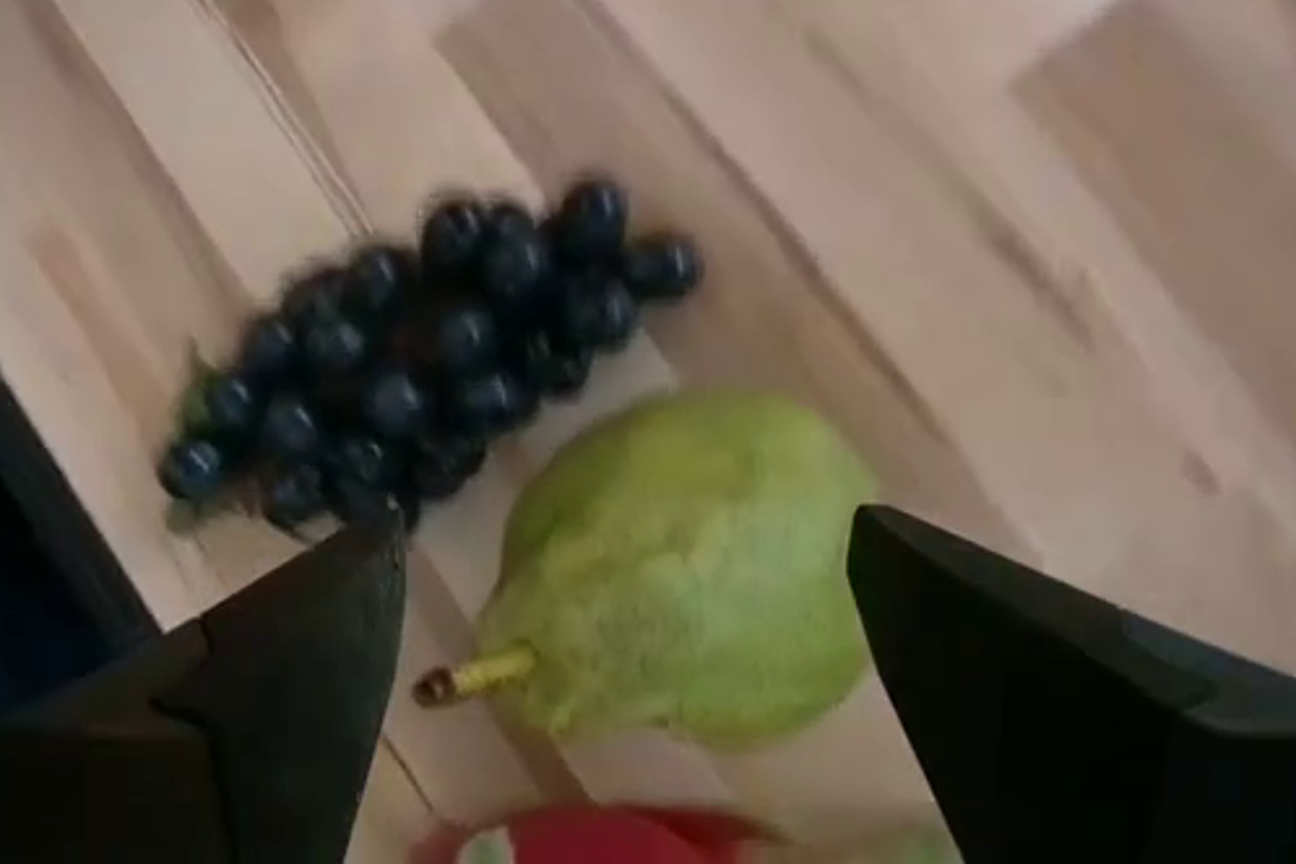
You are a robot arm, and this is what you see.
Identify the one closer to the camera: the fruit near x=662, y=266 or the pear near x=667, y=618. pear
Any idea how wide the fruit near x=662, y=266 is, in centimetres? 1.8
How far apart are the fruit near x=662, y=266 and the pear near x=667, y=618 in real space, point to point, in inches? 3.1
